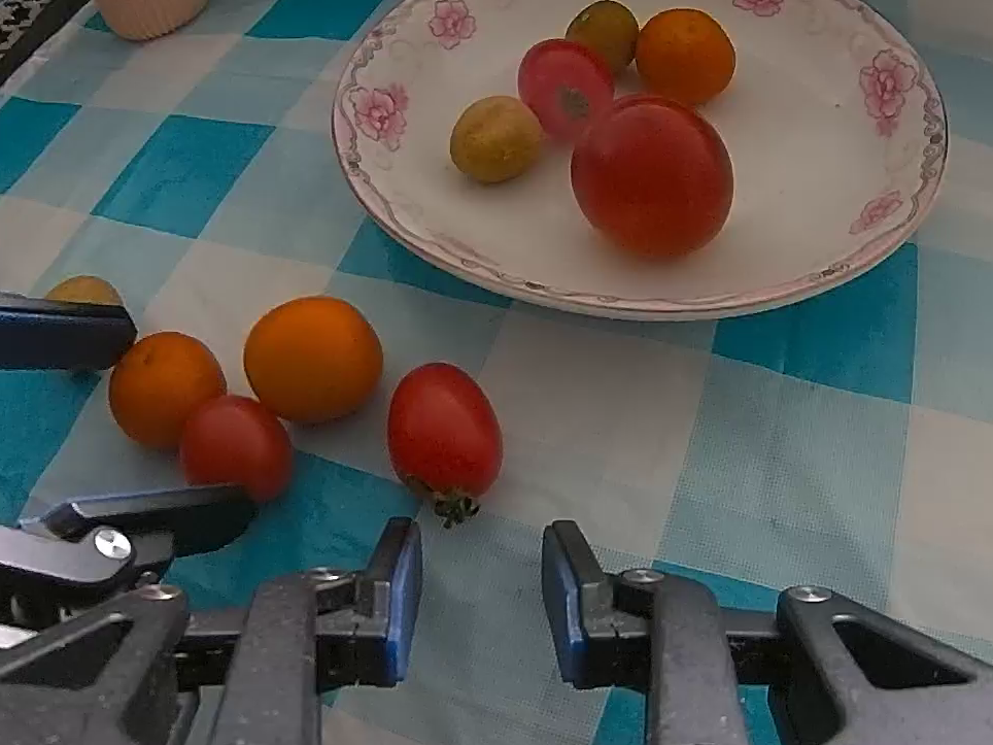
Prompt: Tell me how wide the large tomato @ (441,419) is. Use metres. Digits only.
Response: 0.03

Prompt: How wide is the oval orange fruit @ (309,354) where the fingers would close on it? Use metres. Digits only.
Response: 0.03

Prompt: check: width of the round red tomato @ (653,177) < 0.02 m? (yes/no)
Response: No.

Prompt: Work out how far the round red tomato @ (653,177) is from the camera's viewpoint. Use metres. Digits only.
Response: 0.18

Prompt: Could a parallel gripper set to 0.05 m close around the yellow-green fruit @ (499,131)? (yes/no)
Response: Yes.

